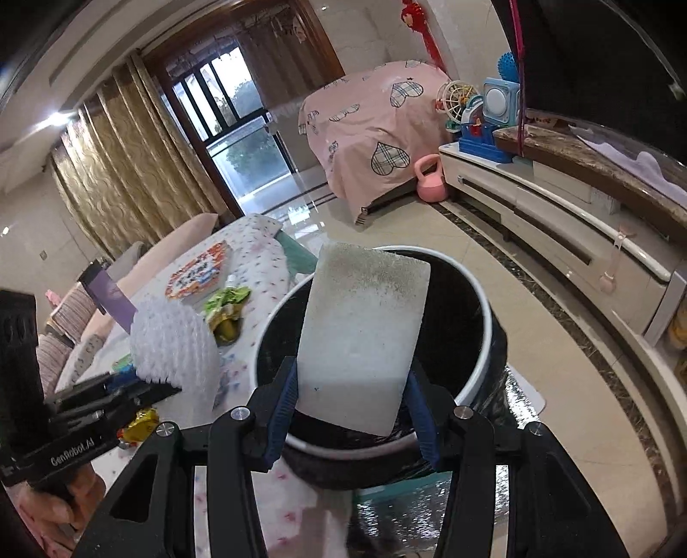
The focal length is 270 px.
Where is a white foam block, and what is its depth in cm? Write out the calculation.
Pixel: (366, 303)
Endpoints: (303, 325), (413, 351)
Span in pixels = √((413 − 303)² + (351 − 325)²) = 113 px
True span ≈ 4.6 cm
Distance = focal length × true span / span in pixels = 270 × 4.6 / 113 = 11.0 cm
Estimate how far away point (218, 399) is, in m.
0.235
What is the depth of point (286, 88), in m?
2.507
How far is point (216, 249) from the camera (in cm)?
48.5
